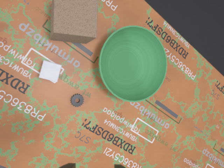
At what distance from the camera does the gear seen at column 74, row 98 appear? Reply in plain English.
In this image, the depth of the gear seen at column 74, row 98 is roughly 0.392 m.

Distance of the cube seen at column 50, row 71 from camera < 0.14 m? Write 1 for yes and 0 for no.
0

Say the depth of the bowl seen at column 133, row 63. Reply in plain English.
The distance between the camera and the bowl seen at column 133, row 63 comes out to 0.444 m.

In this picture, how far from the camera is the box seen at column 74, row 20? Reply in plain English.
The range from the camera to the box seen at column 74, row 20 is 0.315 m.

